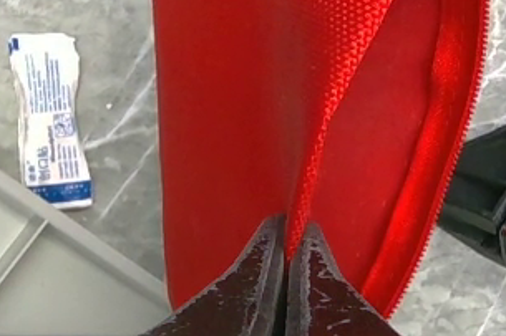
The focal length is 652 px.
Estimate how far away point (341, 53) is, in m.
0.109
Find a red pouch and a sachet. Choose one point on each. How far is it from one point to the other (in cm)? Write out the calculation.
Red pouch: pixel (307, 6), depth ≈ 11.7 cm
Sachet: pixel (49, 116), depth ≈ 30.4 cm
Gap across the image ≈ 12.6 cm
Depth gap = 30.4 − 11.7 = 18.7 cm
Distance = √(gap across the image² + depth gap²) = √(12.6² + 18.7²) = 22.5 cm
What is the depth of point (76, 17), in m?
0.323
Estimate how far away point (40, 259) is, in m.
0.303
